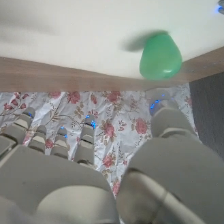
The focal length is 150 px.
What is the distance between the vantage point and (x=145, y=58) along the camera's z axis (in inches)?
12.79

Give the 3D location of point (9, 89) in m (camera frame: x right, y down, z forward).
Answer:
(-0.332, -0.070, 0.438)

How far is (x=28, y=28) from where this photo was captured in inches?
7.94

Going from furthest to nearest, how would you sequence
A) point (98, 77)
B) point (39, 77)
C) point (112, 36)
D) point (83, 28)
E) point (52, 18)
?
point (98, 77)
point (39, 77)
point (112, 36)
point (83, 28)
point (52, 18)

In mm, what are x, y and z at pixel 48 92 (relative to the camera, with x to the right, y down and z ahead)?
(-252, -71, 568)

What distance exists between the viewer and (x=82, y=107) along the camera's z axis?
654 millimetres

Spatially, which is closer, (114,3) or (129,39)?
(114,3)

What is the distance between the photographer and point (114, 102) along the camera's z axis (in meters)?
0.77

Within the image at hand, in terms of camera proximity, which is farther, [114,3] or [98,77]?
[98,77]

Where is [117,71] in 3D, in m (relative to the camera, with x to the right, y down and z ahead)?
(0.010, -0.106, 0.461)

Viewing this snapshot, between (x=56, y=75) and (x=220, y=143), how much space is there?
1.94 metres

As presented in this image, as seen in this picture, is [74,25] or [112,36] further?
[112,36]

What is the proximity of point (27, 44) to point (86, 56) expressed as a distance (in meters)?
0.13

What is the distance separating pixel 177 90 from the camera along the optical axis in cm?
109.0

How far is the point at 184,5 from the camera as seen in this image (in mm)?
261

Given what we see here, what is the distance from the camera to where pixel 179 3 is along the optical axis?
9.89 inches

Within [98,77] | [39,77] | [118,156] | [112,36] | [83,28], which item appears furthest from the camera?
[118,156]

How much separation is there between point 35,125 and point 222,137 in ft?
6.29

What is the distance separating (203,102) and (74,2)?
6.599 feet

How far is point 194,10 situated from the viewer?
281 mm

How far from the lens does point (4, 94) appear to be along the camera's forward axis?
460mm

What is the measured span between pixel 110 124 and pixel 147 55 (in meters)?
0.43

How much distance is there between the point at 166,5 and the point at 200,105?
1.91 meters
